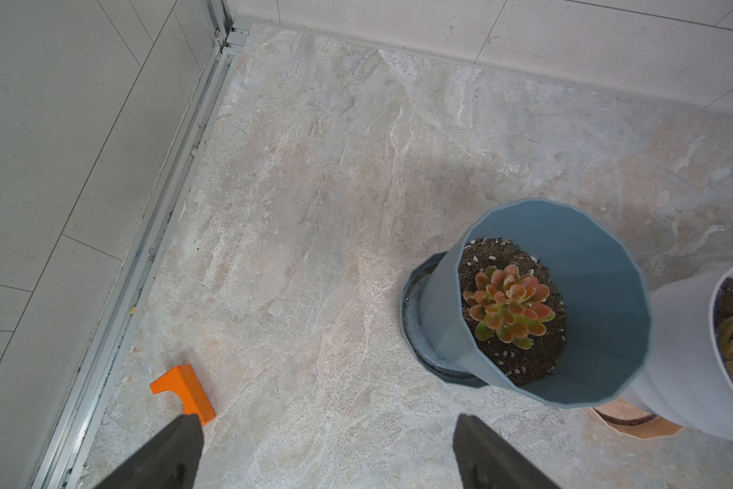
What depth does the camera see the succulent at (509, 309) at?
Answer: 22.5 centimetres.
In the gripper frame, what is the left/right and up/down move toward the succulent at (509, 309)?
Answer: 14.5 centimetres right / 4.3 centimetres down.
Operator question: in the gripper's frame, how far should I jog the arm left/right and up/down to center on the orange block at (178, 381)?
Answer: 14.1 centimetres left / 12.4 centimetres down.
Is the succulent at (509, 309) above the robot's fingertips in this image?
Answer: Yes.
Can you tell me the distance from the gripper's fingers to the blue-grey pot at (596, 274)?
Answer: 25.8 centimetres.
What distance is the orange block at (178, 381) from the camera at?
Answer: 26.6 centimetres.
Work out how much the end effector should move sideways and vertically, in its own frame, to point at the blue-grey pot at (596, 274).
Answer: 21.7 centimetres right / 2.1 centimetres down.
